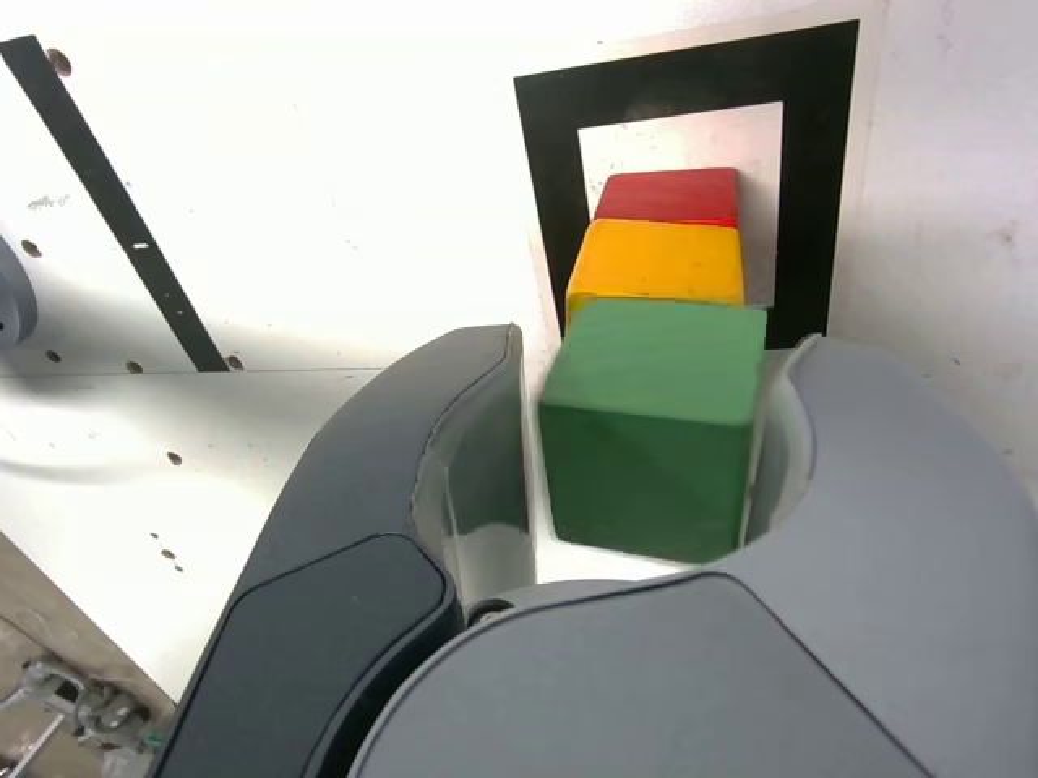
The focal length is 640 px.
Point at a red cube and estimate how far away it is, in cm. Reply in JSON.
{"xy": [669, 195], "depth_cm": 18.9}
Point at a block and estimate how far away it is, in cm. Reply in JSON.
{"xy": [651, 260], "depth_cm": 15.7}
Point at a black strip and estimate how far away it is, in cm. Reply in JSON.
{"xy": [77, 136], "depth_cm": 24.7}
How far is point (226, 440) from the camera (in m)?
0.35
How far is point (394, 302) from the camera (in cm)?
26.2
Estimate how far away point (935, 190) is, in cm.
19.0
